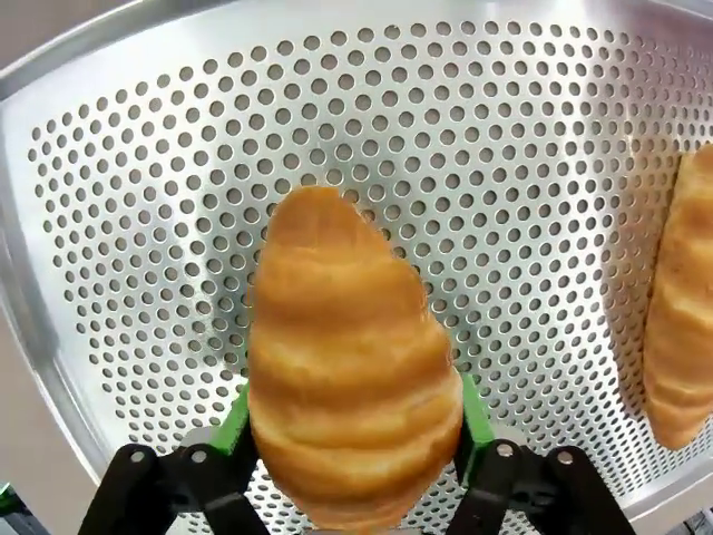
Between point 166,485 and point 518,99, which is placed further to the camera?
point 518,99

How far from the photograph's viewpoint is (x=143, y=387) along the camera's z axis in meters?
0.14

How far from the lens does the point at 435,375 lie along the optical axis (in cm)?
10.3

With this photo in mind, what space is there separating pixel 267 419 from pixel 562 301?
11.3cm

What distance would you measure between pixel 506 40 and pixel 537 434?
0.528 feet

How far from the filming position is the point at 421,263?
0.13 meters

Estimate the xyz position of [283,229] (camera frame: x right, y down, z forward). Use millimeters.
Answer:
(-19, -12, 100)

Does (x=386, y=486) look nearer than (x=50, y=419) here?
Yes

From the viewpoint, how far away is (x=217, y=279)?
129 millimetres

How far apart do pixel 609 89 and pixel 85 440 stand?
263 millimetres

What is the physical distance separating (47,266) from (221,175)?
0.08 m

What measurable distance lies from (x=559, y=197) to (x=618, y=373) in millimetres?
94

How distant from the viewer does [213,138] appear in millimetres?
114

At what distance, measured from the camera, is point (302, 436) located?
0.10 meters

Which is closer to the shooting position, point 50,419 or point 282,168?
point 282,168

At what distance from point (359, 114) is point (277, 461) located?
0.336ft

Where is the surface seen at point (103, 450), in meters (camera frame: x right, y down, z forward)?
(-0.121, 0.083, 0.152)

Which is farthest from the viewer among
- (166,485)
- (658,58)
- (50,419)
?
(50,419)

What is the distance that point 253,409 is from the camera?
0.10 metres

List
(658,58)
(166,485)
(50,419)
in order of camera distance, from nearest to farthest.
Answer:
1. (166,485)
2. (658,58)
3. (50,419)

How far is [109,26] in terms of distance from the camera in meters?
0.09

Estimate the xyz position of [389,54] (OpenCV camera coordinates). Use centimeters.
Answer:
(1.0, -6.7, 10.9)

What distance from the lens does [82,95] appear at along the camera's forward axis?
0.340 ft
